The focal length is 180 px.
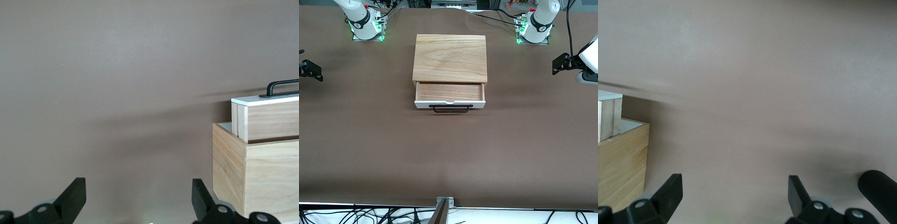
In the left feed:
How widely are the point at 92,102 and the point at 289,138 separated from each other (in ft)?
1.873

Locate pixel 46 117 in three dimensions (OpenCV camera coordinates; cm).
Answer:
(-32.9, 1.1, 56.9)

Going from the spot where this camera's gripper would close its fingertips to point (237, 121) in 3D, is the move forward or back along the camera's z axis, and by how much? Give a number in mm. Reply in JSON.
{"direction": "forward", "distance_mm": 291}

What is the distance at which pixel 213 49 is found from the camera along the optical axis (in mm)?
547

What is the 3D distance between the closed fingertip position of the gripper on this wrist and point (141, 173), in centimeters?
48.8

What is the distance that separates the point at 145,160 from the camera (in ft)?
2.033

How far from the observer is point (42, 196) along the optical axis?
633 mm

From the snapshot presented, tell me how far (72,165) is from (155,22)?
0.529m

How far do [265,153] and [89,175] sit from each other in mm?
533

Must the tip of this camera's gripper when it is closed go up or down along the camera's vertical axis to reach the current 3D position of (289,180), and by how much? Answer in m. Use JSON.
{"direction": "down", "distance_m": 0.093}

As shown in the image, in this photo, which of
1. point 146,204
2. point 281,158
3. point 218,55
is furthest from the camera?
point 146,204

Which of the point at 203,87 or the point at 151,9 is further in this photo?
the point at 203,87

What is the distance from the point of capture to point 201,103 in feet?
1.915

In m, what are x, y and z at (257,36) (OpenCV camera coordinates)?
(0.324, -0.236, 0.545)

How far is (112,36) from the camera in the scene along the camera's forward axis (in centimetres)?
52.4

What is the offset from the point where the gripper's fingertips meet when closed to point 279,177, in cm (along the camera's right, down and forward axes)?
(30.9, 8.5, 25.4)

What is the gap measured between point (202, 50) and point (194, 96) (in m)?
0.142

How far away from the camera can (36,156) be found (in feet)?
1.958

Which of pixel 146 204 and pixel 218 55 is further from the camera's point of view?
pixel 146 204

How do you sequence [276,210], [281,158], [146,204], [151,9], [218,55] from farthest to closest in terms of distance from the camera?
[146,204]
[218,55]
[151,9]
[276,210]
[281,158]

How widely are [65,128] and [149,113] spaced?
0.908 ft

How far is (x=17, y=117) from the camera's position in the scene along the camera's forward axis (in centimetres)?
56.4

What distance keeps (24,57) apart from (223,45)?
1.950 feet

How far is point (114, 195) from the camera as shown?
0.645 m

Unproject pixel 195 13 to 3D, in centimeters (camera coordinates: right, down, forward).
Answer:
(12.8, -29.2, 52.2)

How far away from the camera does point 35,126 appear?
22.60 inches

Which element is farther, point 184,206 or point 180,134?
point 184,206
